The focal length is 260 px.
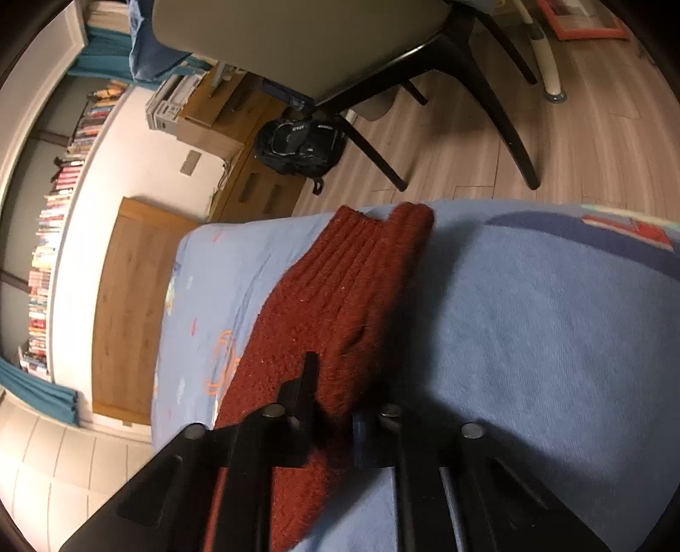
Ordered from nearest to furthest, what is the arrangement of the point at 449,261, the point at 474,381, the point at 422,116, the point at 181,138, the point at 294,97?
the point at 474,381 → the point at 449,261 → the point at 422,116 → the point at 294,97 → the point at 181,138

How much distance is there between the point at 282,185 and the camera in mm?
1371

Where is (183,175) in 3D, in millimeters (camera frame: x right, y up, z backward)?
(-949, 718, -1340)

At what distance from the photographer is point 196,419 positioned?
36.5cm

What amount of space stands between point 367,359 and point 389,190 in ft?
3.041

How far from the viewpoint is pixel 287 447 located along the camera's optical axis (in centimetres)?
7.3

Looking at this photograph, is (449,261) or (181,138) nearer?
(449,261)

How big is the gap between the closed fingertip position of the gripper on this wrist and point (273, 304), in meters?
0.070

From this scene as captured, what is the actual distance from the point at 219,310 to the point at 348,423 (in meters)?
0.334

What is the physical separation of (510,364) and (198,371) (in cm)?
46.3

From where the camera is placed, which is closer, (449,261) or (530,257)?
(530,257)

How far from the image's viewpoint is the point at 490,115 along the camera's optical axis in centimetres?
35.6

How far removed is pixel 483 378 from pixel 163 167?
1.803m

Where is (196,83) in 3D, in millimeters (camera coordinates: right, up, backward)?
(-781, 1168, -981)

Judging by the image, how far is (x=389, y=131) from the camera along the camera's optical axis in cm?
100.5

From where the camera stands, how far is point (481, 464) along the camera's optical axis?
0.051 m

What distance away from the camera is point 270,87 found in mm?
942

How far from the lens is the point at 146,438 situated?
4.695ft

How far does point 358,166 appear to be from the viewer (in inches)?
43.16

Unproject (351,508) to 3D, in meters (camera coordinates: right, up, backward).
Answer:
(0.009, -0.117, -0.104)

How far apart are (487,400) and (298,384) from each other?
0.236 ft

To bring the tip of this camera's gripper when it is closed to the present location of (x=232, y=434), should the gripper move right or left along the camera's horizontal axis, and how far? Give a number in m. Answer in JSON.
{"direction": "left", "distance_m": 0.034}

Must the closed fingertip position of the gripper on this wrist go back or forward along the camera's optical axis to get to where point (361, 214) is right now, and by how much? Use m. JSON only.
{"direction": "forward", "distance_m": 0.030}

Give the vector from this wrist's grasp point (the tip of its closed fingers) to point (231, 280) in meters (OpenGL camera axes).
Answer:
(-0.149, 0.049, -0.229)

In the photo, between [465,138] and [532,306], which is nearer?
[532,306]

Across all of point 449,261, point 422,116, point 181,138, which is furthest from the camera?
point 181,138

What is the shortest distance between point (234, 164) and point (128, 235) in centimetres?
77.0
